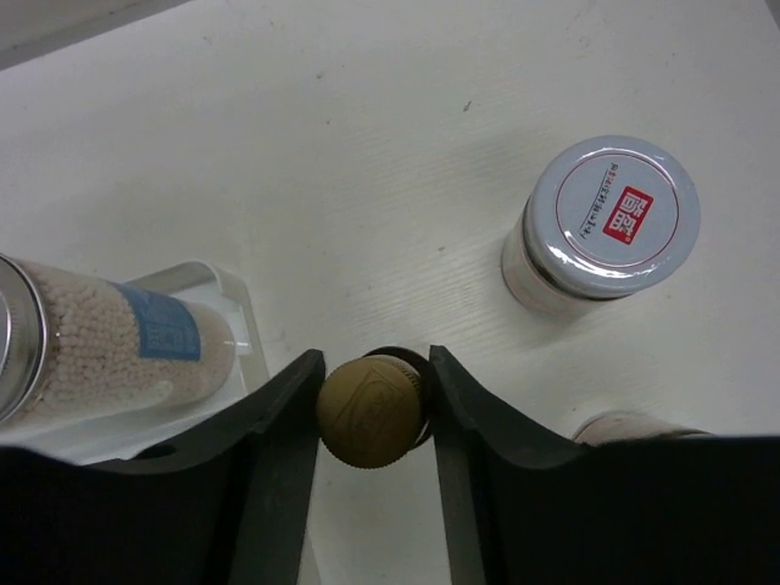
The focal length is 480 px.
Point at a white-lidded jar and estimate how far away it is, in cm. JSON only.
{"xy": [613, 217], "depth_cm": 17.8}
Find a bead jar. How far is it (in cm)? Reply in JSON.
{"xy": [110, 341], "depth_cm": 17.2}
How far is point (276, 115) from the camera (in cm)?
30.3
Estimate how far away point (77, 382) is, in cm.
15.9
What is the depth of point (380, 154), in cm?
29.2
